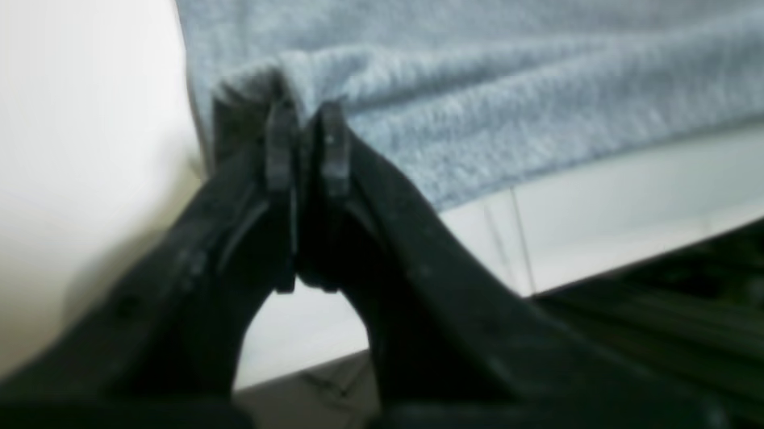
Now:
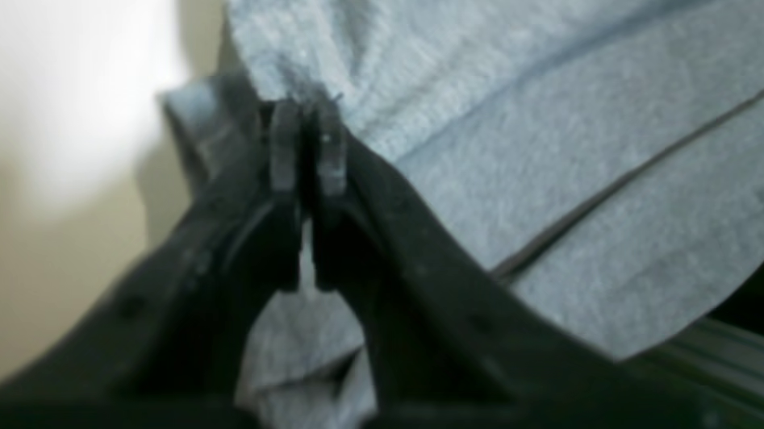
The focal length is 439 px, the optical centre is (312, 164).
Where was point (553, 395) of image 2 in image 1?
on the gripper
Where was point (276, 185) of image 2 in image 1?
on the gripper
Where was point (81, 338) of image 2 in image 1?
on the gripper
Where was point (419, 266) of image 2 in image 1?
on the gripper
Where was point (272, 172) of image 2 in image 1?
on the gripper
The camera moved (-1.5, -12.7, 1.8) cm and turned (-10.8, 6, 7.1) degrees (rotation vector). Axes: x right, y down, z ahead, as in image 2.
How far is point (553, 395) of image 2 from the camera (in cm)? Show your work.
Match in image 1: it moves with the camera, so can't triangulate
Estimated depth ≈ 4.8 cm
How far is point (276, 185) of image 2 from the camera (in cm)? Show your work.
Match in image 1: it moves with the camera, so can't triangulate
Estimated depth ≈ 9.0 cm
